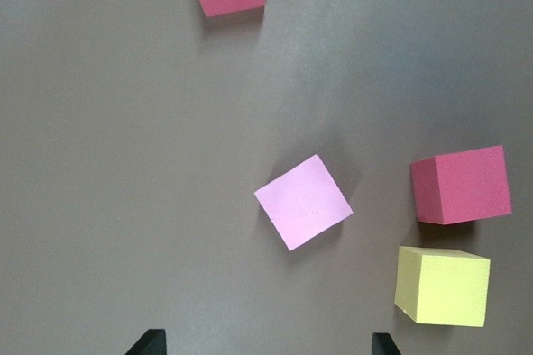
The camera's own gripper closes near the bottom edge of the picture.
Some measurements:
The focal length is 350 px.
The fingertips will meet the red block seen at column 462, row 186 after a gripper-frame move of 0.157 meters to the right, 0.077 meters up and 0.142 meters forward.
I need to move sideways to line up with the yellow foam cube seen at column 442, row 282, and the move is 0.139 meters to the right.
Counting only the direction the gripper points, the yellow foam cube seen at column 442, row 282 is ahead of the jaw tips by 0.134 meters.
